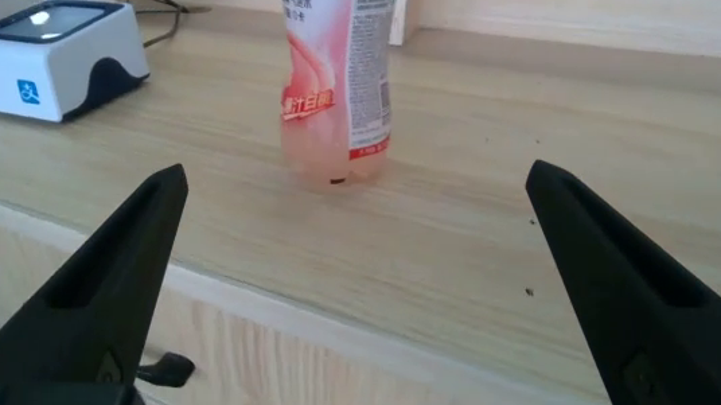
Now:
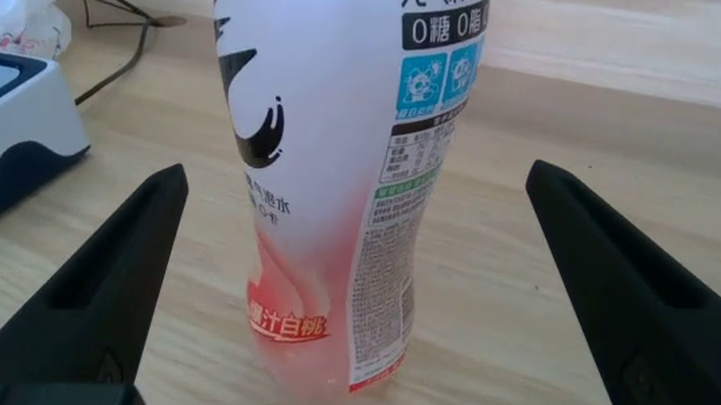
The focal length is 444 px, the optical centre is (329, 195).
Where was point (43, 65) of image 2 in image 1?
[121, 6]
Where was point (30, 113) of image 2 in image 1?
[113, 38]
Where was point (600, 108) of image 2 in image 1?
[547, 51]
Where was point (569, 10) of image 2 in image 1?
out of view
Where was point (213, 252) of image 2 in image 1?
[249, 125]
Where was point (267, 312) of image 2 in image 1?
[295, 99]
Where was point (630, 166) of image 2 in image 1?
[563, 81]
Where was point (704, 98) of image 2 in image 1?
[627, 41]
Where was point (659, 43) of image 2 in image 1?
out of view
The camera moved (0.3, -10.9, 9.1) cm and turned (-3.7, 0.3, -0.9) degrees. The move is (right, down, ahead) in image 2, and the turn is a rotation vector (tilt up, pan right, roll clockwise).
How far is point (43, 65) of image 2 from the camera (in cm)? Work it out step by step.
In image 1: (121, 6)
Lens distortion: small
With the camera's turn undone = (121, 6) rotated by (3.7, -0.3, 0.9) degrees = (115, -33)
Disparity in y = -33 - 65 = -98 px
Pixels from centre = -33 - 195 = -228 px
Depth = (focal length * move down - pixels from centre * move ahead) / disparity = (444 * (-10.9) - (-228) * 9.1) / (-98) = (-4839.6 - (-2074.8)) / (-98) = -2764.8 / (-98) = 28.2 cm
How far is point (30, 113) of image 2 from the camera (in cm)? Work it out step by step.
In image 1: (113, 38)
Lens distortion: small
With the camera's turn undone = (113, 38) rotated by (3.7, -0.3, 0.9) degrees = (107, 1)
Disparity in y = 1 - 113 = -112 px
Pixels from centre = 1 - 195 = -194 px
Depth = (focal length * move down - pixels from centre * move ahead) / disparity = (444 * (-10.9) - (-194) * 9.1) / (-112) = (-4839.6 - (-1765.4)) / (-112) = -3074.2 / (-112) = 27.4 cm
